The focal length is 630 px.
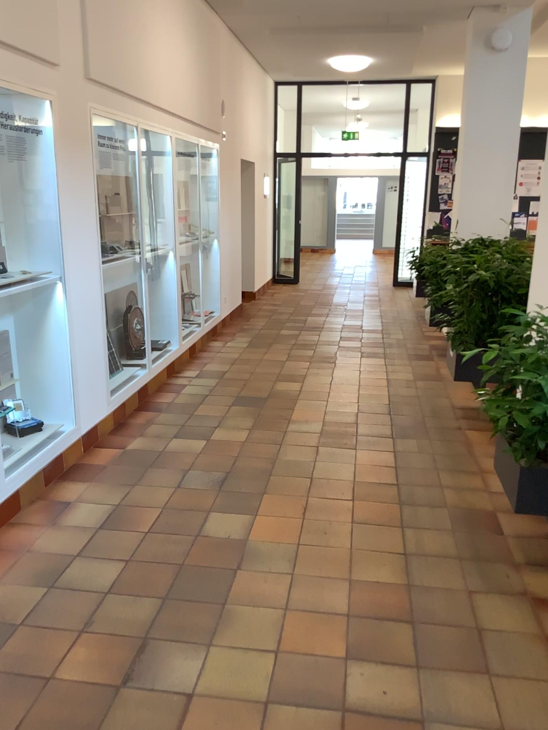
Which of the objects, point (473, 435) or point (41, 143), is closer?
point (41, 143)

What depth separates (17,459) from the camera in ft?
11.6

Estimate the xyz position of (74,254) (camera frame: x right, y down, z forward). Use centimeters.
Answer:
(-122, -68, 384)

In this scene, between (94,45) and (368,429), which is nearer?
(94,45)

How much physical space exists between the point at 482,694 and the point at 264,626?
818mm

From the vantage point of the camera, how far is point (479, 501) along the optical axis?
11.4 ft

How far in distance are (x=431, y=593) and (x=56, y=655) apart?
4.93 ft

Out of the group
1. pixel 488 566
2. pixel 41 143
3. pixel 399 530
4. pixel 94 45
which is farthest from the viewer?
pixel 94 45

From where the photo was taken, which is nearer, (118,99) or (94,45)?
(94,45)

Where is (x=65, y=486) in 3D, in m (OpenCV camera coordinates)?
(-1.18, 0.69, 3.59)

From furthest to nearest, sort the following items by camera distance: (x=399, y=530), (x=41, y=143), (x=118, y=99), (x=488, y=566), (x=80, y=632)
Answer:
(x=118, y=99)
(x=41, y=143)
(x=399, y=530)
(x=488, y=566)
(x=80, y=632)

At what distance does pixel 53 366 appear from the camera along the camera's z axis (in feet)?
12.9

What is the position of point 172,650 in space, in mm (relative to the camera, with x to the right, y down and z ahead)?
(-374, 1051, 2332)

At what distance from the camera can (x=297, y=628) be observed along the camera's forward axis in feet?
8.05

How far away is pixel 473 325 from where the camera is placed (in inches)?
177

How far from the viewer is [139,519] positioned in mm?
3266

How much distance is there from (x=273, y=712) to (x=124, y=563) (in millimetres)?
1090

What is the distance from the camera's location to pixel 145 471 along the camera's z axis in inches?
151

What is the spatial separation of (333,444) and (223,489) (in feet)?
3.13

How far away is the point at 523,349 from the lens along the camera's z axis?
2.70 m

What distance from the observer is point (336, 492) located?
3.58 m

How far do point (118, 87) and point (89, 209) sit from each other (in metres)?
1.05

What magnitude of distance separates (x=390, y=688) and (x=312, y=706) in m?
0.28
